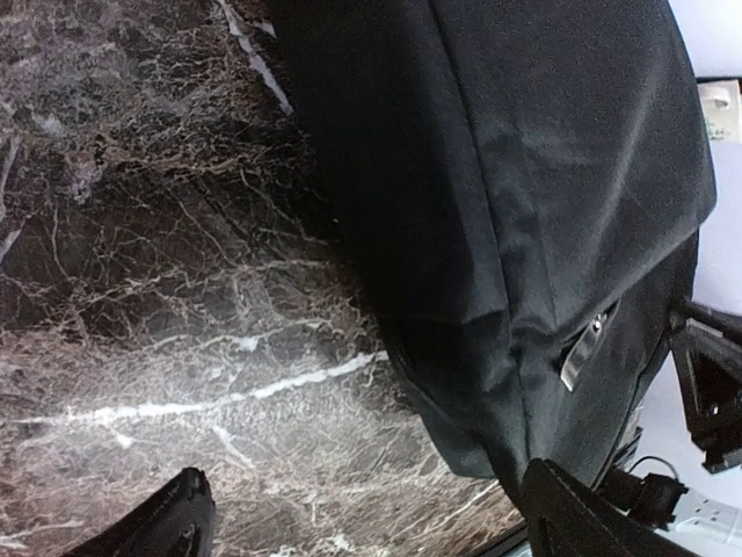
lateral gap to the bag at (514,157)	Right: 4 centimetres
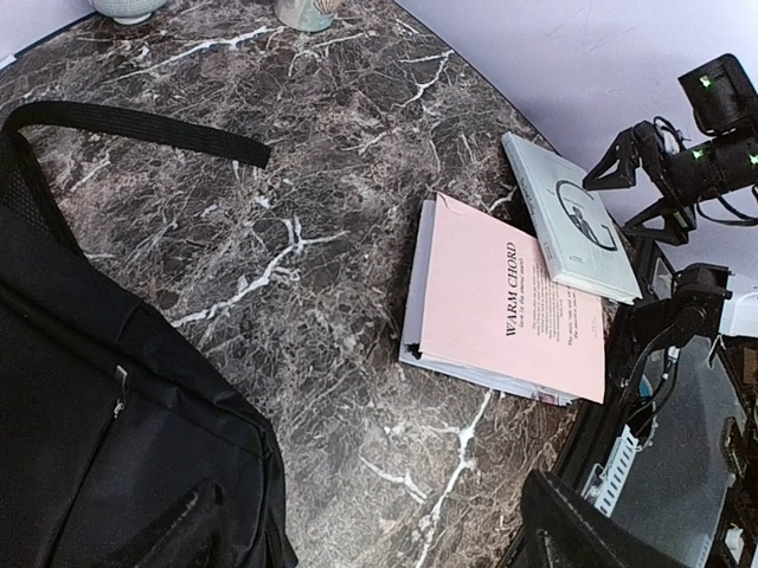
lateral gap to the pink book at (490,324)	Right: 10 centimetres
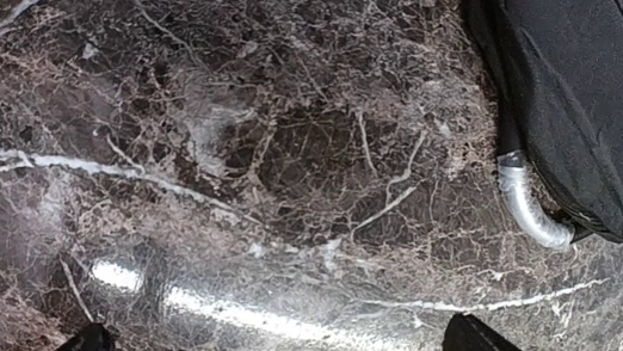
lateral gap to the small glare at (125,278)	Left: 8 centimetres
